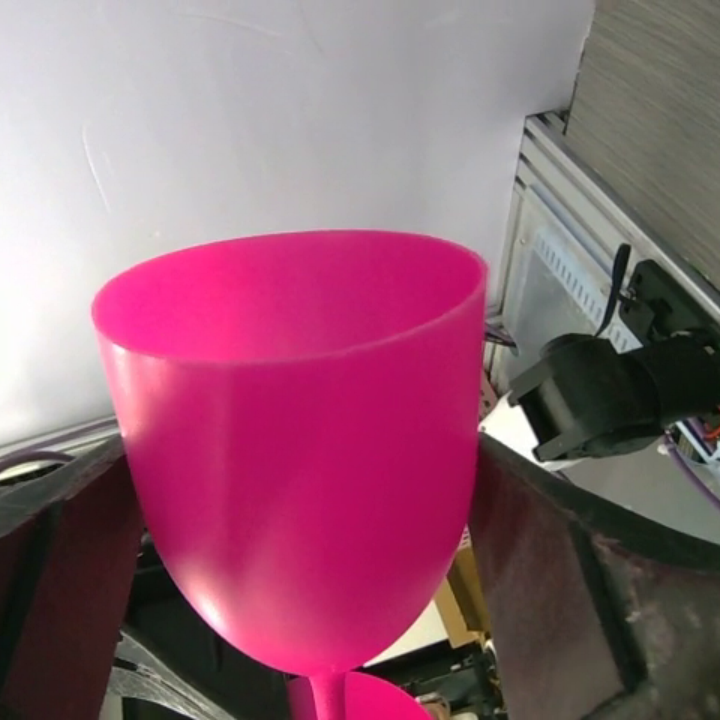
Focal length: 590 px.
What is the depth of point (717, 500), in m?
0.48
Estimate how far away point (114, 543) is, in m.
0.11
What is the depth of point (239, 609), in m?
0.12
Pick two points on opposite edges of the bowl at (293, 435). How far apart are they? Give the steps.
Actual span ≈ 10.1 cm
Edge pixels: (289, 234), (289, 674)
Apparent span = 674 - 234 = 440 px
